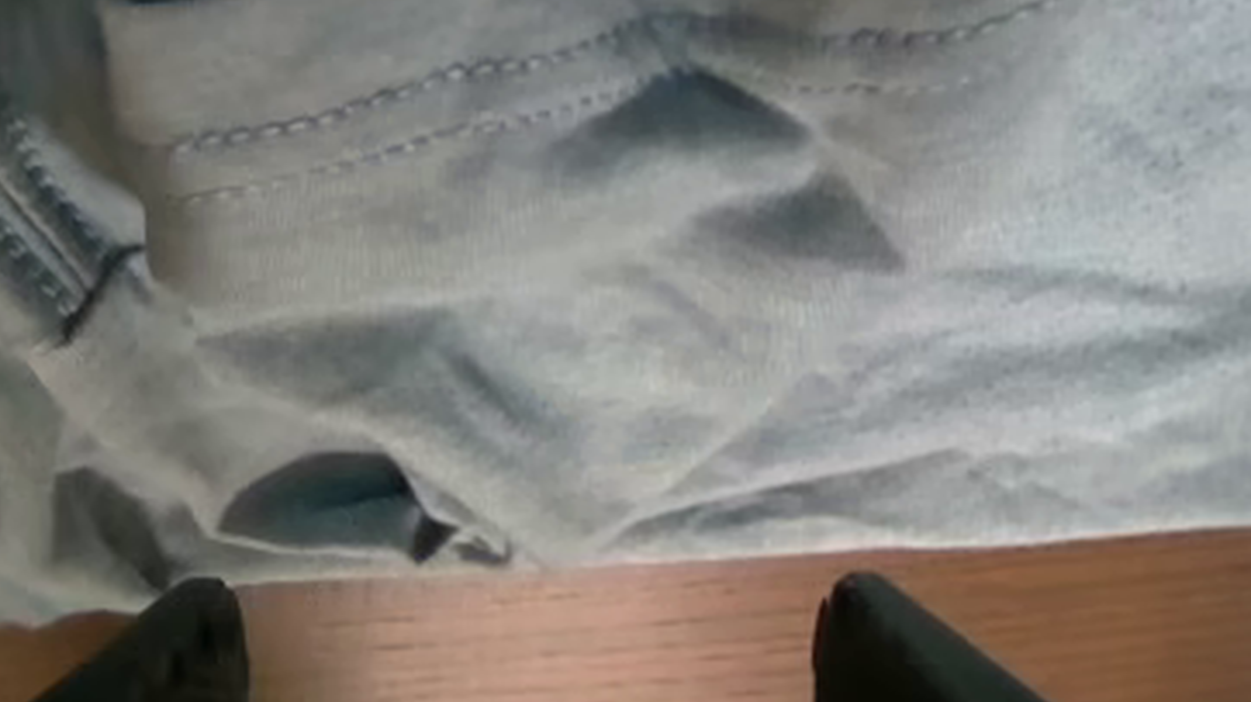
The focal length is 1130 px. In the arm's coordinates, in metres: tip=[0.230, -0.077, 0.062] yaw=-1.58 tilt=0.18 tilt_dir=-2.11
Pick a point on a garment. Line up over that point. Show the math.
Garment: pixel (706, 84)
Going straight down, the gripper lands at: (455, 253)
Gap right in the image: about 0.033 m
Gap up in the image: about 0.020 m
Image right, in the arm's axes = (cos(yaw), sin(yaw)) = (cos(-1.58), sin(-1.58)) = (-0.009, -1.000)
Image up, in the arm's axes = (-sin(yaw), cos(yaw)) = (1.000, -0.009)
Move = gap right * image right + gap up * image up = 0.033 * (-0.009, -1.000) + 0.020 * (1.000, -0.009) = (0.020, -0.033) m
New position = tip + move = (0.230, -0.077) + (0.020, -0.033) = (0.250, -0.110) m
Length of the move = sqrt(0.020^2 + (-0.033)^2) = 0.039 m
Lined up before moving (within 0.02 m)? 0.039 >= 0.02, so no
